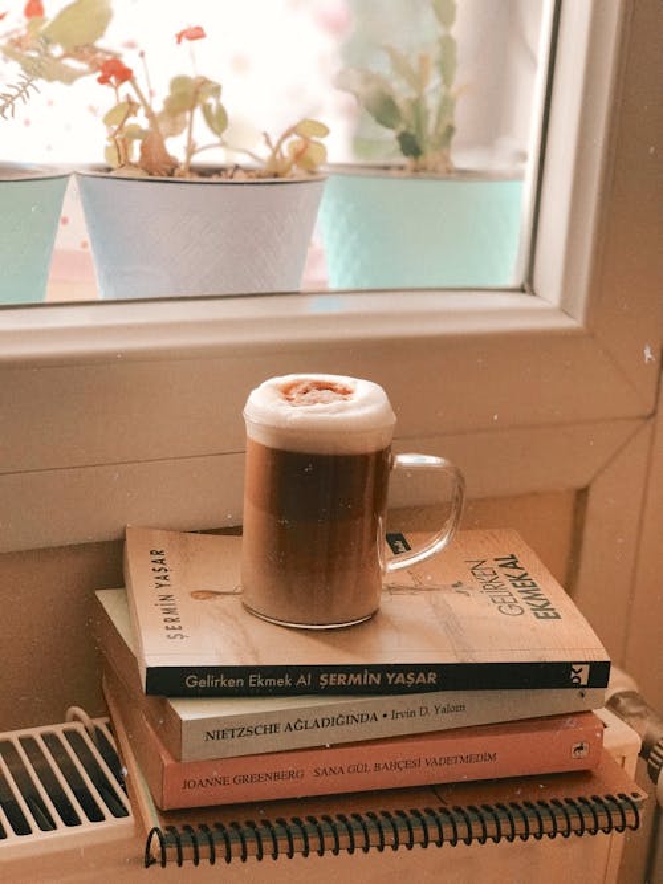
How long is the pink book near (x=358, y=760) please? No need to be exact.
=> About 20 cm.
With the gripper opened to 20 cm, will the glass coffee mug fit between the fingers? Yes or no?
=> Yes.
The top book near (x=379, y=654), length end to end? No need to be exact.
=> About 21 cm.
Work out how far the glass coffee mug is from the camera's viewpoint. No need to be exact.
=> About 79 cm.
I'm trying to figure out if the pink book near (x=358, y=760) or the white flower pot near (x=199, y=232) is closer to the camera. Which?
=> The pink book.
